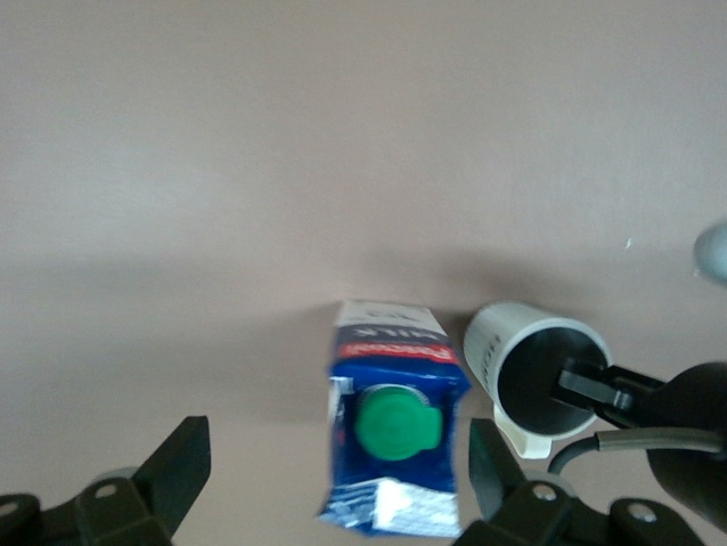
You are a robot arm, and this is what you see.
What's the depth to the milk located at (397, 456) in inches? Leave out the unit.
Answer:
7.5
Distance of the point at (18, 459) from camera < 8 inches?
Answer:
no
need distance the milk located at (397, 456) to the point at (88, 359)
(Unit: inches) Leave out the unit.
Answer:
13.1
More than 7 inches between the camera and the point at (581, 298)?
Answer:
yes
